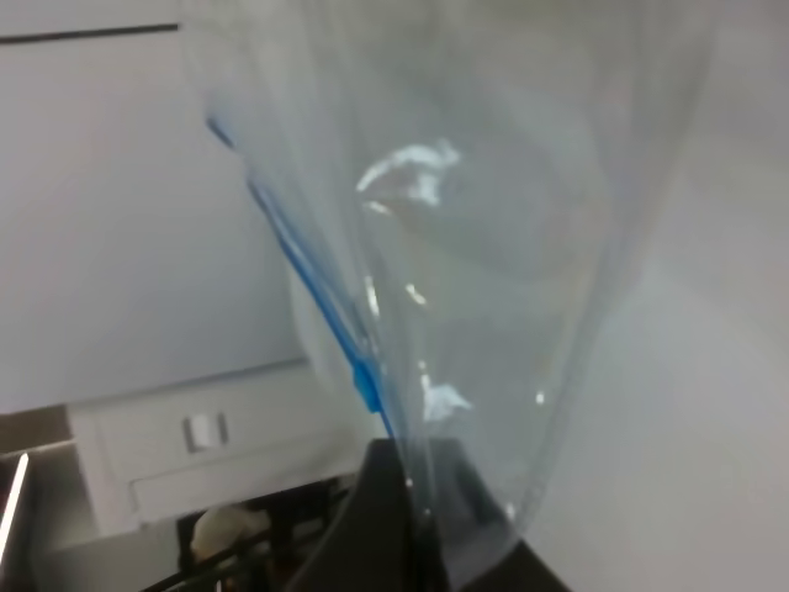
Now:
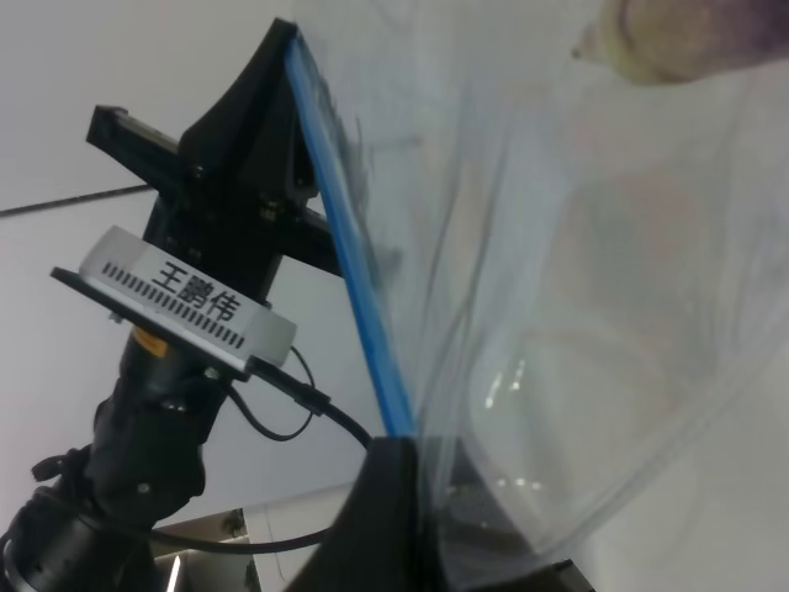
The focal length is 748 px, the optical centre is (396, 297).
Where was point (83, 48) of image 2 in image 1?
out of view
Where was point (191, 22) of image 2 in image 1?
out of view
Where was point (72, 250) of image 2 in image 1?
out of view
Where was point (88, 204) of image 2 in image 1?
out of view
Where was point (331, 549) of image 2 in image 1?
on the gripper
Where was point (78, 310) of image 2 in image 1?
out of view
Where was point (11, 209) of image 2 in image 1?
out of view
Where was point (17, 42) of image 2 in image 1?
out of view
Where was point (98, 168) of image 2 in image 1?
out of view
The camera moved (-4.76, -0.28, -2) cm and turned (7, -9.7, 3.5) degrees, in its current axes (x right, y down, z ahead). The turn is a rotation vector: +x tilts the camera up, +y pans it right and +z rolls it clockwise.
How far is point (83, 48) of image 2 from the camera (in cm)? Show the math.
Same point in image 1: out of view, so can't triangulate
Depth ≈ 73.2 cm
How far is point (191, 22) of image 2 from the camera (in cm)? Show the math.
Same point in image 1: out of view, so can't triangulate
Depth ≈ 73.6 cm
